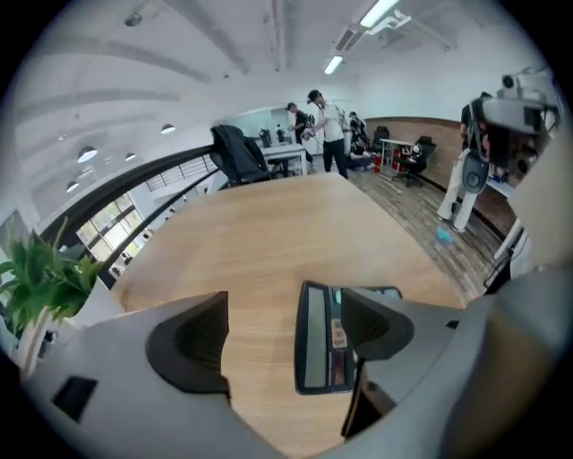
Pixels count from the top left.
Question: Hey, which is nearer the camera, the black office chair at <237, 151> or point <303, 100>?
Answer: The black office chair at <237, 151>

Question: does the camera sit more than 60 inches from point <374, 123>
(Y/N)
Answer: Y

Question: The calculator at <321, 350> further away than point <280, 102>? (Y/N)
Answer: N

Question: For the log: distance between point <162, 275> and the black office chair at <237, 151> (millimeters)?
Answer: 1194 millimeters

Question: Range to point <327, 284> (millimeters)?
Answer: 200 millimeters

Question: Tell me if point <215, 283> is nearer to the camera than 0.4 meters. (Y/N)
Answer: Y

